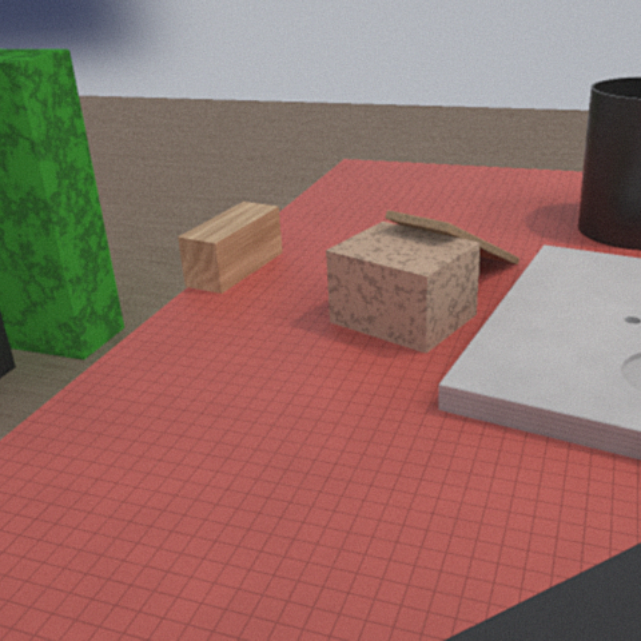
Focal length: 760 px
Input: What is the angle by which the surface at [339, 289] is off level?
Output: approx. 90 degrees
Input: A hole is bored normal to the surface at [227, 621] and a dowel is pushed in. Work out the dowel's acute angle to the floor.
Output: approx. 90 degrees
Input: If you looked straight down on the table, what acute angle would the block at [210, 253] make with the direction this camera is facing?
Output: approx. 31 degrees
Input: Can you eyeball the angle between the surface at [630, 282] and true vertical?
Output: approx. 90 degrees
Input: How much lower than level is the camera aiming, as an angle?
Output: approx. 27 degrees
